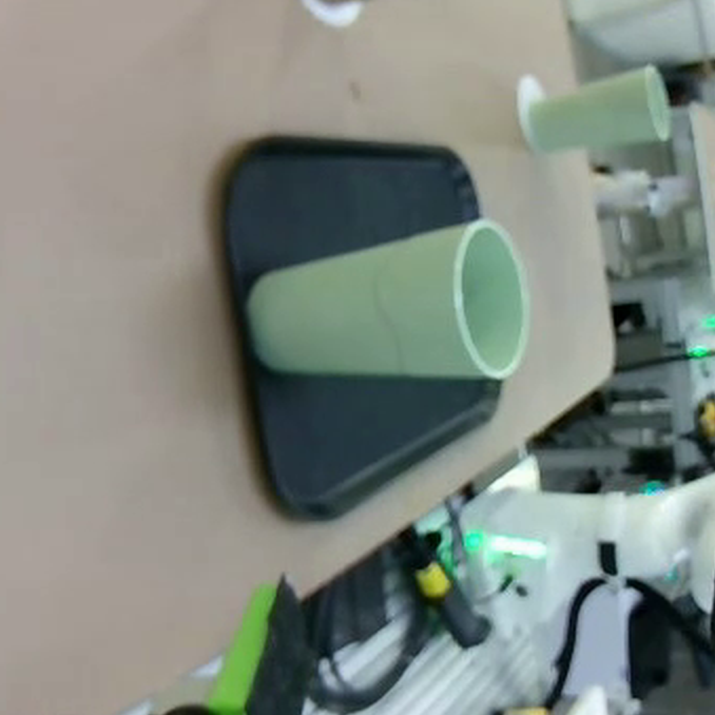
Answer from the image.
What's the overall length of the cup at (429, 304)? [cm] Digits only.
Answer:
17.2
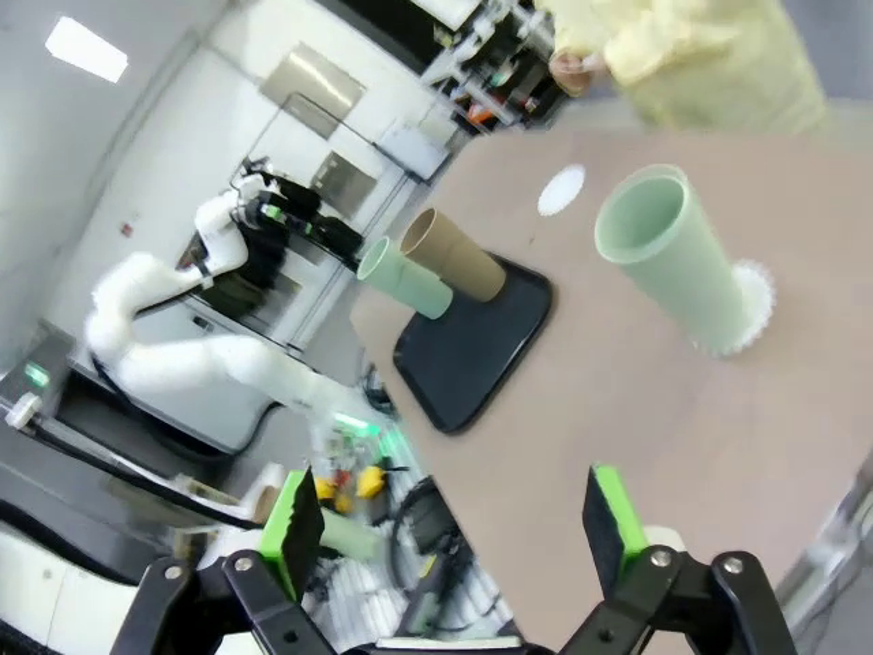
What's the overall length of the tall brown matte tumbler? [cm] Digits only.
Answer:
17.2
